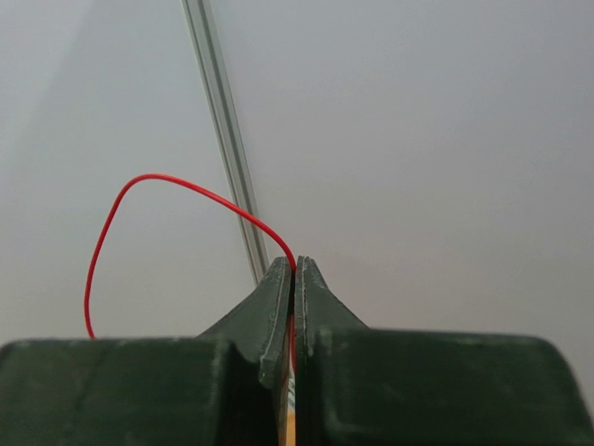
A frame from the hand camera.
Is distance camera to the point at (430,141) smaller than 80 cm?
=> Yep.
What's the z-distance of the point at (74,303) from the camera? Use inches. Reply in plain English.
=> The camera sees the point at (74,303) at a depth of 24 in.
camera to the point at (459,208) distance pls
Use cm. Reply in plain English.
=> Measured from the camera, the point at (459,208) is 42 cm away.
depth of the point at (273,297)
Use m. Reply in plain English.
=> Looking through the camera, the point at (273,297) is about 0.10 m away.
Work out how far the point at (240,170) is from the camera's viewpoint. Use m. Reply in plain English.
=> The point at (240,170) lies at roughly 0.69 m from the camera.
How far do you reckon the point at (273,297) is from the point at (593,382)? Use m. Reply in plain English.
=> The vector from the point at (273,297) to the point at (593,382) has a length of 0.44 m.
